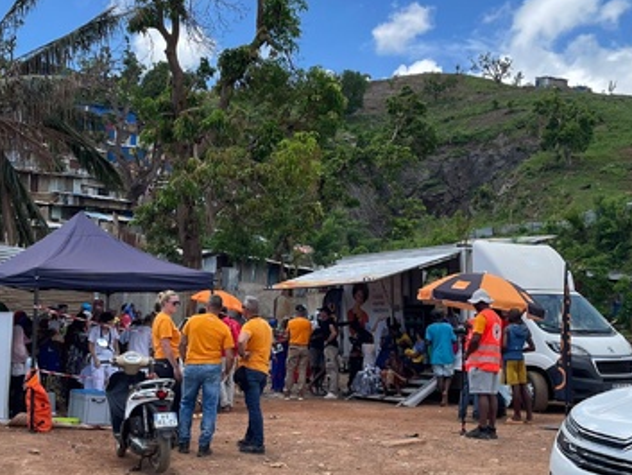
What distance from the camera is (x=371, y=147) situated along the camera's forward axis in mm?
31775

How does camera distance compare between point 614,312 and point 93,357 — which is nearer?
point 93,357

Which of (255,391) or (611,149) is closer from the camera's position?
(255,391)

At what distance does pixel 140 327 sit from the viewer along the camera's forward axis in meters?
11.5

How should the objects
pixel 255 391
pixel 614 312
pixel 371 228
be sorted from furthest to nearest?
pixel 371 228 → pixel 614 312 → pixel 255 391

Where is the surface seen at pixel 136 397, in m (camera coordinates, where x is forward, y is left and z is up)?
(7.57, 1.67, -1.48)

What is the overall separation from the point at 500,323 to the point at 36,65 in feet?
38.2

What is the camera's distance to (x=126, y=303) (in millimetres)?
17688

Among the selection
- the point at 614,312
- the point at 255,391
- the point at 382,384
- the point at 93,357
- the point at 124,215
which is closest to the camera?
the point at 255,391

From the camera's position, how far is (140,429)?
7.52 m

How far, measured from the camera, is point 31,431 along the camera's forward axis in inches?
379

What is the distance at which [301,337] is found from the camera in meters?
15.0

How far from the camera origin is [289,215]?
18.5 m

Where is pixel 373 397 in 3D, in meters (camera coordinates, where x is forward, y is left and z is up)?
(15.16, -1.04, -2.91)

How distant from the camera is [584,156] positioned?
2451 inches

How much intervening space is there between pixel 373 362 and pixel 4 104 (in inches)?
355

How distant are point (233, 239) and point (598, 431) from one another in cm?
1834

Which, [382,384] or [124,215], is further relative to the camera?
[124,215]

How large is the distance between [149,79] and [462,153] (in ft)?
135

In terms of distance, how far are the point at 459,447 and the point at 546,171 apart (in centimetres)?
5343

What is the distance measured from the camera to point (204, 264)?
32.7m

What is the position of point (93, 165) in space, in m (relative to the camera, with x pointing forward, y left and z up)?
(18.66, 5.05, 1.63)

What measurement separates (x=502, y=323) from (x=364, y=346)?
492 centimetres
